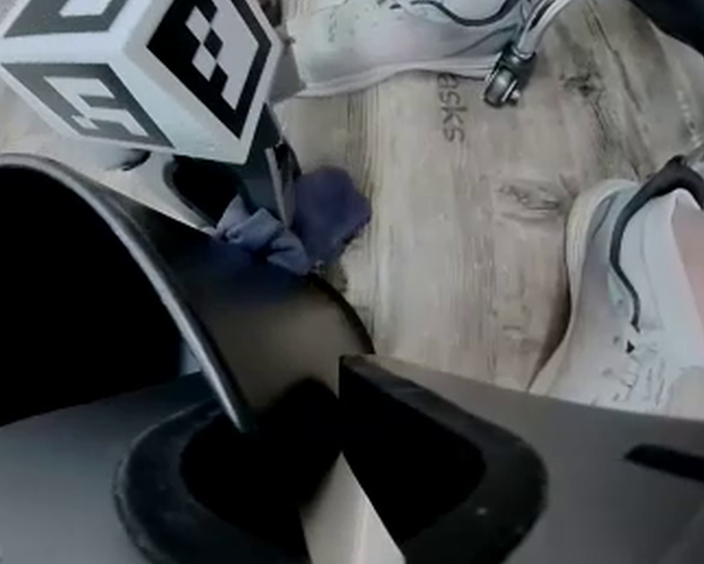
Prompt: How far from the spot at pixel (267, 175) is the spot at pixel (344, 252)?
A) 5.6 cm B) 24.7 cm C) 9.2 cm D) 15.1 cm
Response: D)

Prompt: How far from the spot at pixel (202, 353) is the spot at pixel (272, 171)?
A) 7.7 cm B) 20.4 cm C) 12.5 cm D) 4.7 cm
Response: C)

Prompt: How far from the spot at pixel (545, 79) is the spot at pixel (200, 33)?
A) 61.4 cm B) 38.7 cm
Response: B)

Prompt: Between the spot at pixel (545, 79) and the spot at pixel (200, 33), which is nearer the lens?
A) the spot at pixel (200, 33) B) the spot at pixel (545, 79)
Response: A)

Prompt: What's the z-distance of the spot at pixel (202, 353) from the camera?
A) 18.8 cm B) 30.0 cm C) 7.4 cm D) 11.8 cm
Response: C)

Prompt: Figure out whether the spot at pixel (344, 252) or the spot at pixel (272, 171) is nearer the camera.
A) the spot at pixel (344, 252) B) the spot at pixel (272, 171)
Response: B)

Prompt: please estimate depth for the spot at pixel (403, 14)
A) 22.4 cm B) 11.3 cm C) 44.5 cm
Response: A)

